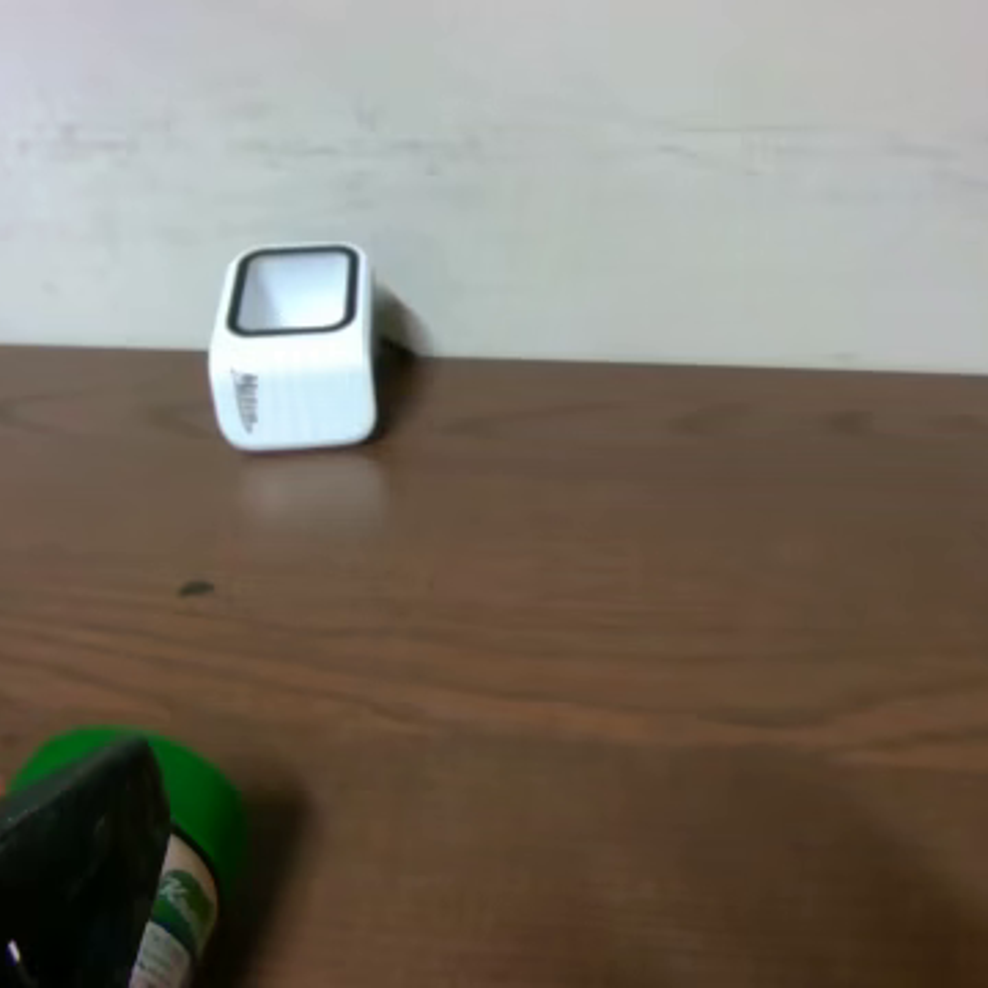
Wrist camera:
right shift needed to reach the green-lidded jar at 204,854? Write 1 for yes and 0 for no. 0
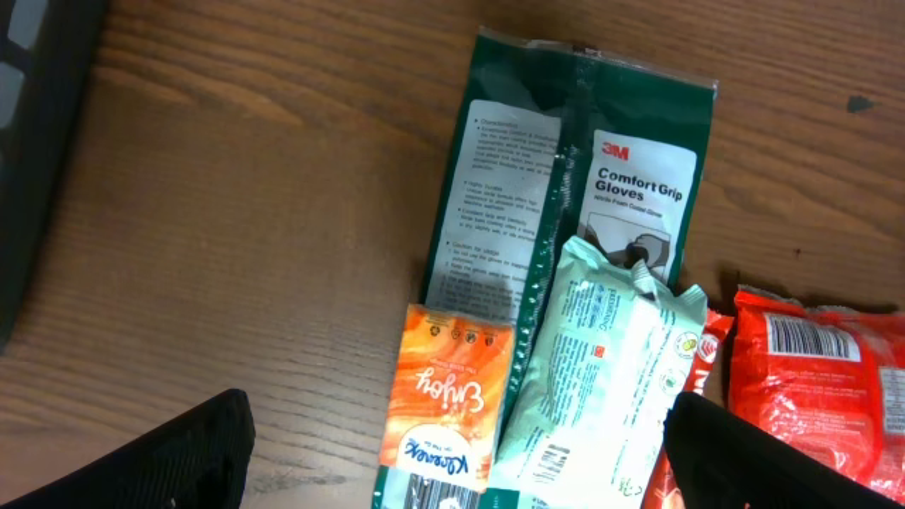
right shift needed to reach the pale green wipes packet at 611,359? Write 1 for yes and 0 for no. 1
